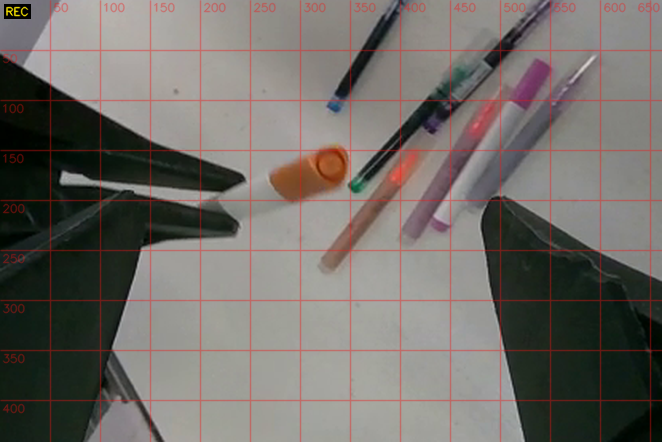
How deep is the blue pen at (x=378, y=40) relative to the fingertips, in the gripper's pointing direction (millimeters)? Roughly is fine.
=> 258
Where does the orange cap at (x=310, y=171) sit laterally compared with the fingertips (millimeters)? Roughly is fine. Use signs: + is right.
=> -2
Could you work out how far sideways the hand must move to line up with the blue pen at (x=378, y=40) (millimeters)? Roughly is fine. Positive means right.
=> 33
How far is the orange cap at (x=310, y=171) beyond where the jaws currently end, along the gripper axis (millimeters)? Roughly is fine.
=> 26
